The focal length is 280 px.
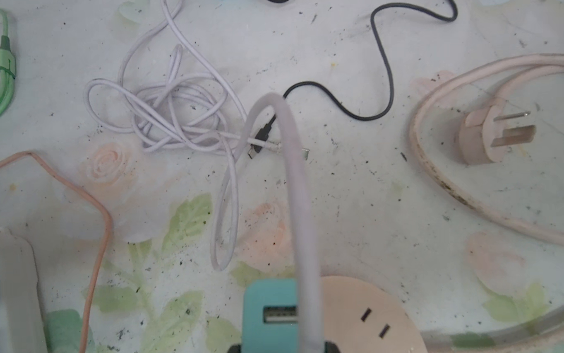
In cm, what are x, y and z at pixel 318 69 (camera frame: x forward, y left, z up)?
(25.0, -3.1, 8.5)

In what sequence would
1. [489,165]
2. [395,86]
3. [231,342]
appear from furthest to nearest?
[395,86] → [489,165] → [231,342]

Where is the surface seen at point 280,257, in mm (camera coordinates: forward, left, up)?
(201, 1, -57)

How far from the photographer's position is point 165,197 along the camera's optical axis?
0.23 metres

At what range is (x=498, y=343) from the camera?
0.560 ft

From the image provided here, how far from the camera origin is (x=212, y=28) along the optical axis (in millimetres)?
278

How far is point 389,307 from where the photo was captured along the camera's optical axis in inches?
6.21

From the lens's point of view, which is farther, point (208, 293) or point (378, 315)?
point (208, 293)

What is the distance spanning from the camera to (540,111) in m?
0.22

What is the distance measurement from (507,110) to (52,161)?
15.02 inches

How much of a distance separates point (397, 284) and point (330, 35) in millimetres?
204

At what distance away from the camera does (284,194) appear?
216 mm

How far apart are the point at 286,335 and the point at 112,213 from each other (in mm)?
204

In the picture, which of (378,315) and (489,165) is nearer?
(378,315)

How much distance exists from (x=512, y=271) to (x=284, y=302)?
0.606 ft

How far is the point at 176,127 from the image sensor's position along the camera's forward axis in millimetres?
237

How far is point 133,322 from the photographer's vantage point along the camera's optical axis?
0.20m

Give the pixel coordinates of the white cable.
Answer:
(298, 196)
